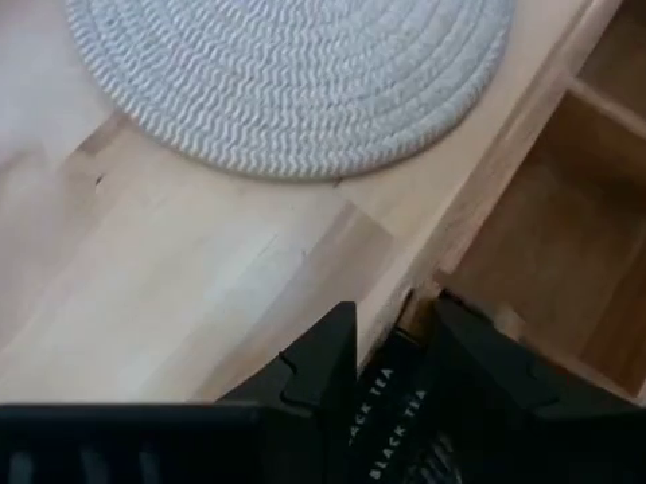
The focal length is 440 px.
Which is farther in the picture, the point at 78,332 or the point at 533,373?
the point at 78,332

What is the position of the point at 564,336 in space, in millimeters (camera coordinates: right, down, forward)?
(92, 36, 158)

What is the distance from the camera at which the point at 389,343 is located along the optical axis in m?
0.105

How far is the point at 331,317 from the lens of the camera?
0.095 metres

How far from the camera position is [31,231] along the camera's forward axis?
180 millimetres

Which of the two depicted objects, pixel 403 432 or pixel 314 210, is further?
pixel 314 210

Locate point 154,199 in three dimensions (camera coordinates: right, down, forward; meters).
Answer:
(-0.067, -0.017, 0.180)

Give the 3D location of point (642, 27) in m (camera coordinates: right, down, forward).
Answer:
(0.139, -0.094, 0.178)

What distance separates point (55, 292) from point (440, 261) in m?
0.147

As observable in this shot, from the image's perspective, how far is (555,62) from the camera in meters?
0.136

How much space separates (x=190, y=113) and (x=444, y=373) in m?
0.142

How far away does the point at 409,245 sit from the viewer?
6.80 inches

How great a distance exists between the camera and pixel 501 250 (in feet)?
0.541

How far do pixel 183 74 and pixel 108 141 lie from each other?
4.1 centimetres

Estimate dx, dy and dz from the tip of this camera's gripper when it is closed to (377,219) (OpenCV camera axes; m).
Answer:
(0.004, -0.029, 0.067)

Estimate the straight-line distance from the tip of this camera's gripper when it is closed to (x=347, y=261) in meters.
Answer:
0.066

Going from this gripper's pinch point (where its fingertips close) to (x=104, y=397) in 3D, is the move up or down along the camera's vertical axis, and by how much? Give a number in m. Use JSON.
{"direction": "down", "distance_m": 0.038}

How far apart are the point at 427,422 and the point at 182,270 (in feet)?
0.369

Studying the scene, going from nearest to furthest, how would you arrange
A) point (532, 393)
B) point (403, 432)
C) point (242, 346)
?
point (532, 393)
point (403, 432)
point (242, 346)

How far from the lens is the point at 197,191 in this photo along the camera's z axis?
0.592 feet

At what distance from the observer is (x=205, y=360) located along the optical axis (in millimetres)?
168

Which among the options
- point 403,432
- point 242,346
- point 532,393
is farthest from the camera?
point 242,346

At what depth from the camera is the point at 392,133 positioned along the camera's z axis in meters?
0.175

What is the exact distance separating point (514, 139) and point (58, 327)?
177mm

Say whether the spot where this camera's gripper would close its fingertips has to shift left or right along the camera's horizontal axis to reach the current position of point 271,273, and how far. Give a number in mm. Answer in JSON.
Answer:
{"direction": "left", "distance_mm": 39}

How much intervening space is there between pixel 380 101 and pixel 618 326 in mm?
123

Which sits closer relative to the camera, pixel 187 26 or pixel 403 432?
pixel 403 432
